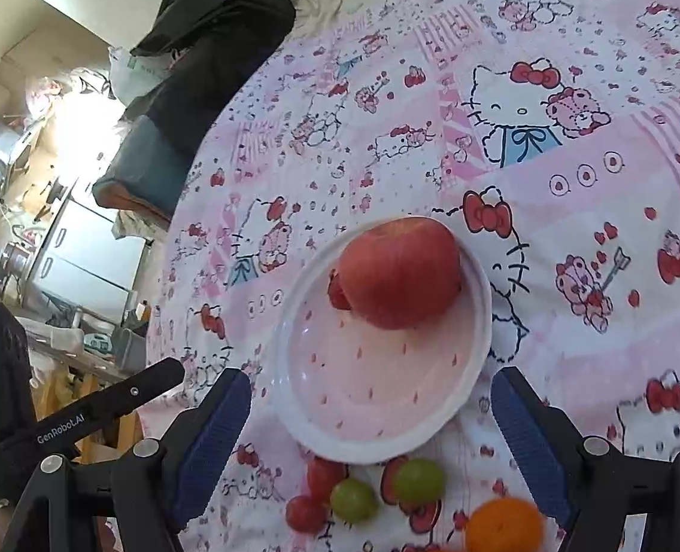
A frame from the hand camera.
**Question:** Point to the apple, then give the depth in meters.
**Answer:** x=400, y=273, 0.228 m

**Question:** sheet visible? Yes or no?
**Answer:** yes

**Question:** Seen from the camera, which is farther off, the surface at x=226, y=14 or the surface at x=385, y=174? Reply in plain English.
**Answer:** The surface at x=226, y=14 is further.

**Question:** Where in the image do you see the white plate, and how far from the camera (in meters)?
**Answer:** x=469, y=385, 0.206 m

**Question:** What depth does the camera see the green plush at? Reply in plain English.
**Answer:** I can't tell, because I don't see any green plush.

